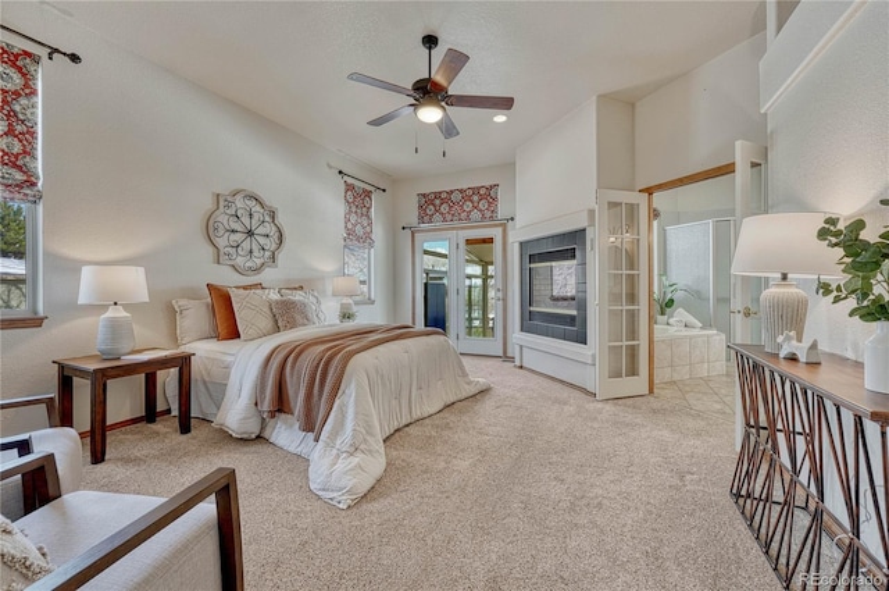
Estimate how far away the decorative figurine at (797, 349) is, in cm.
156.7
